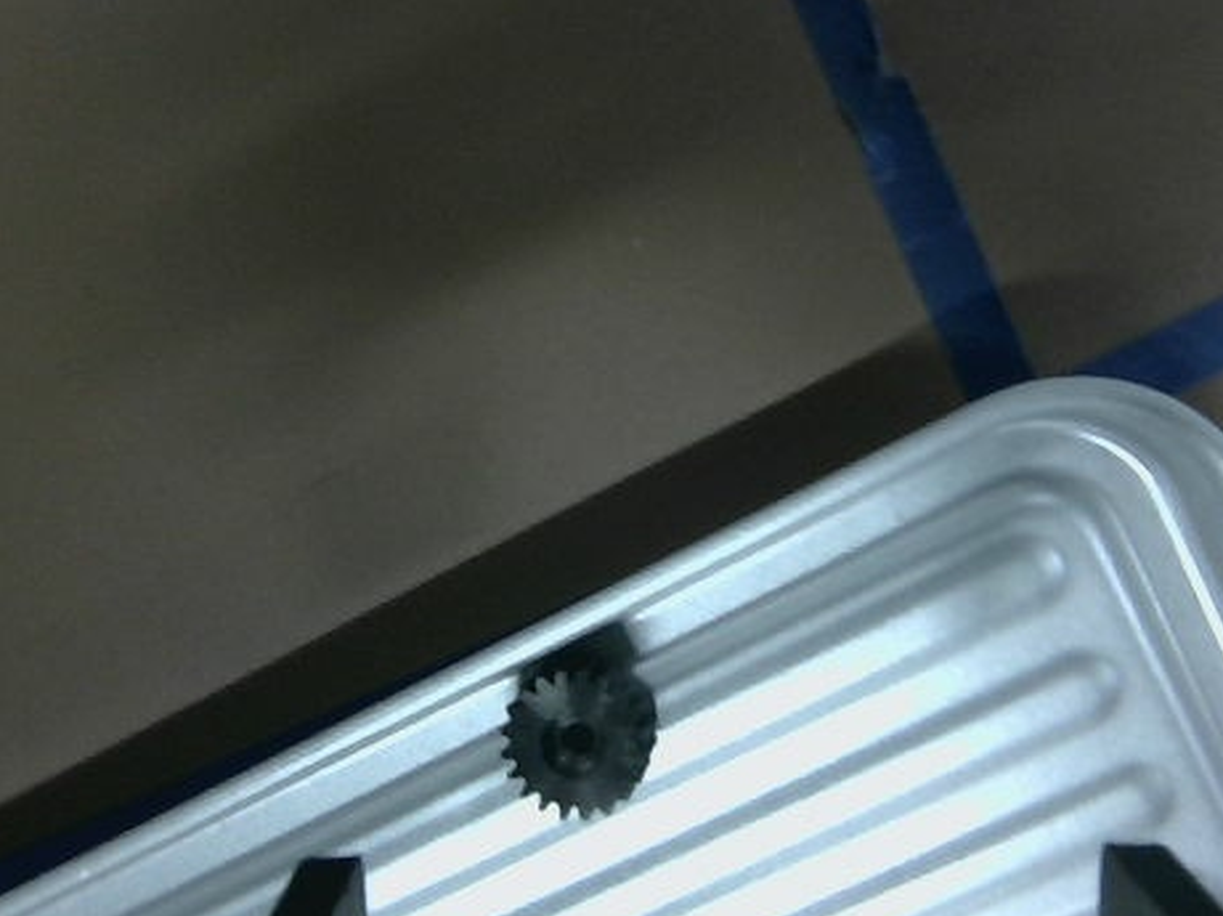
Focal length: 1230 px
Would you mind estimating how wide the small black toothed bearing gear is?

0.8 inches or so.

Estimate the distance between the camera and the small black toothed bearing gear.

The small black toothed bearing gear sits about 7.1 inches away.

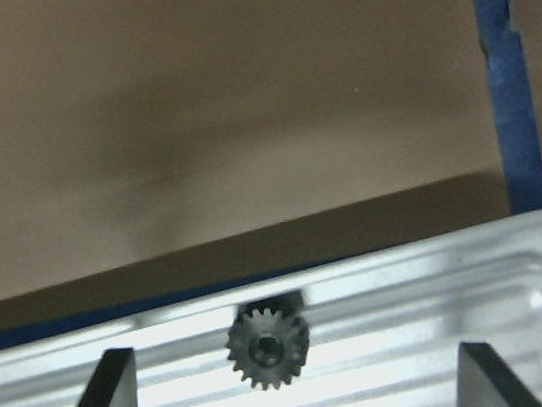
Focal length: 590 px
Would you mind estimating how wide the small dark bearing gear is?

0.8 inches or so.

Estimate the distance between the camera and the small dark bearing gear.

The small dark bearing gear sits about 6.2 inches away.

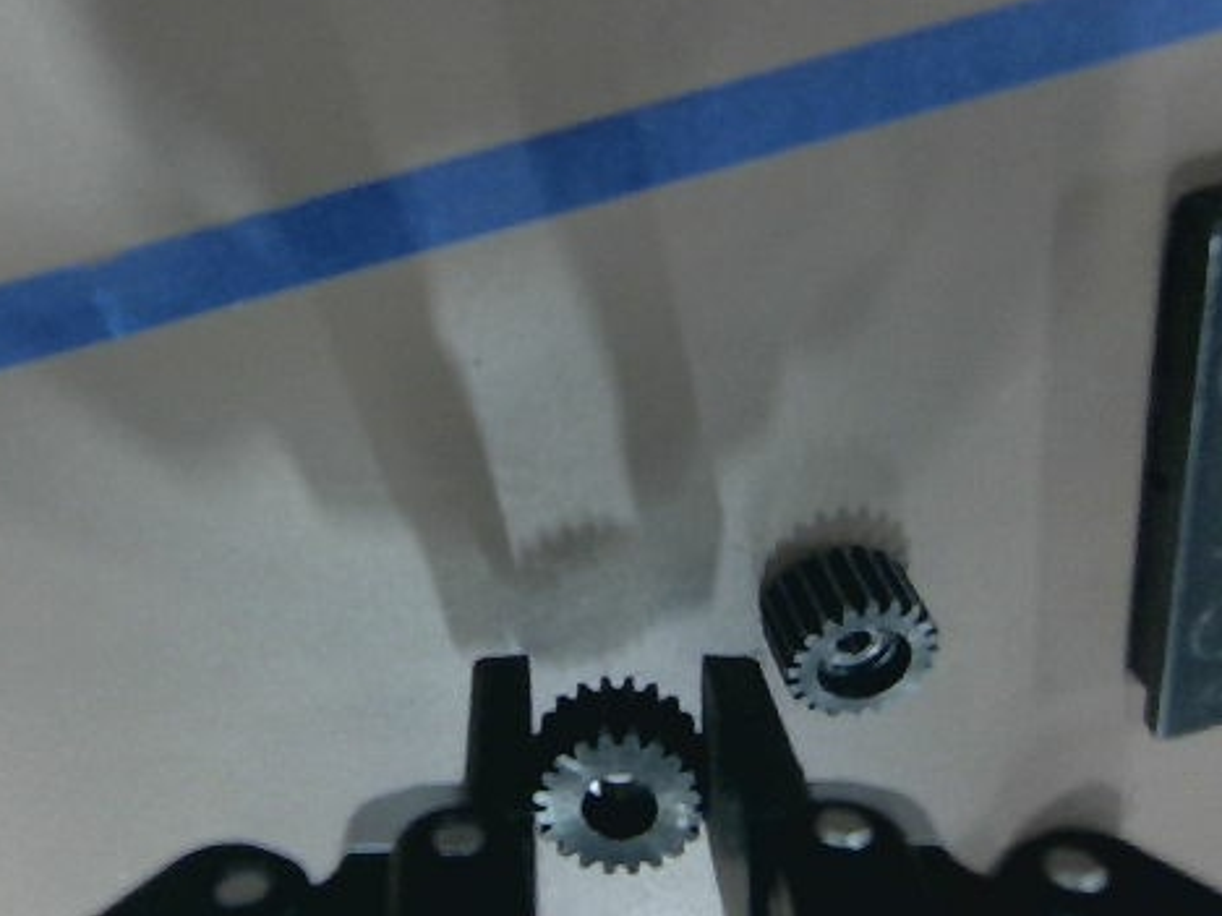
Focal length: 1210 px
Estimate the distance between the camera and the small black toothed bearing gear near (847, 625).

The small black toothed bearing gear near (847, 625) sits about 6.2 inches away.

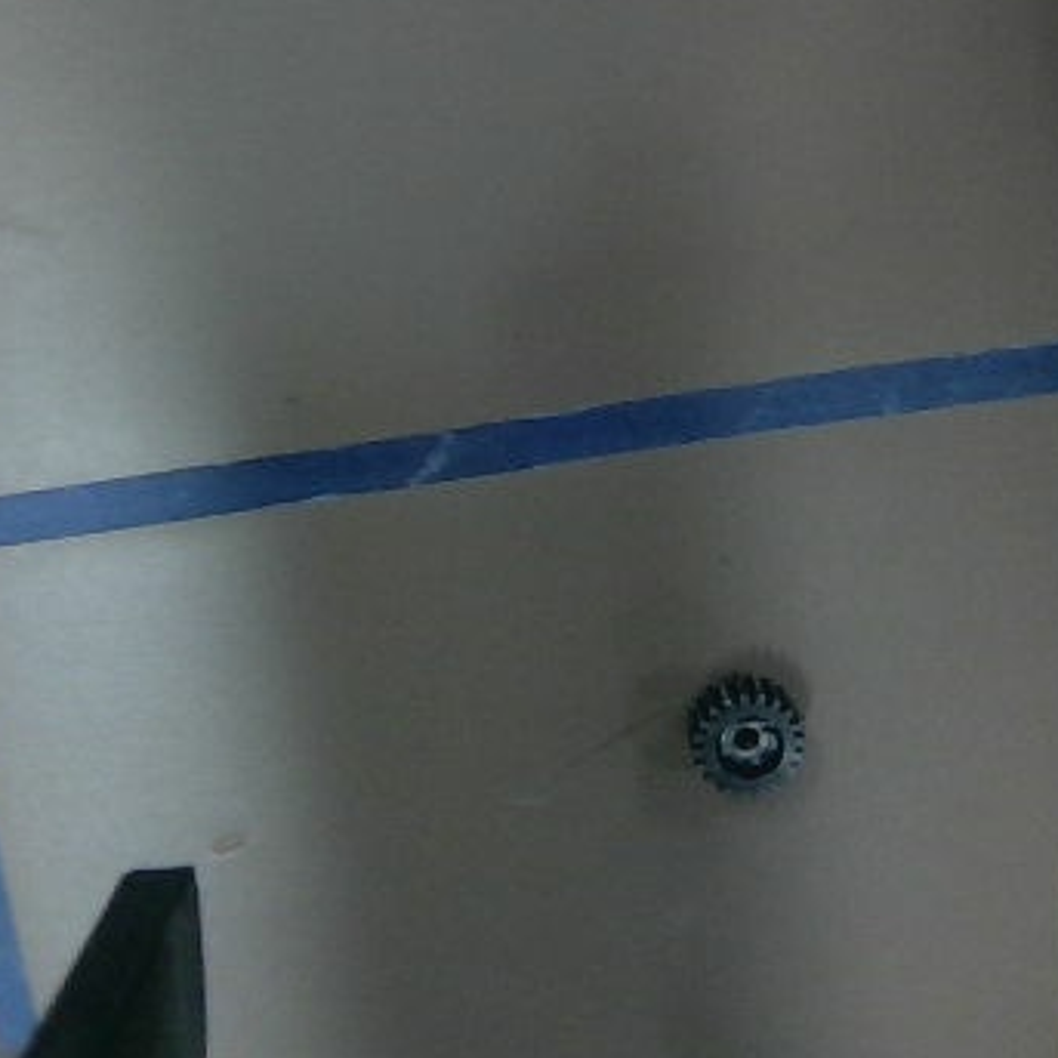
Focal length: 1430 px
Estimate the distance between the camera and the small black toothed bearing gear.

The small black toothed bearing gear sits about 10.9 inches away.

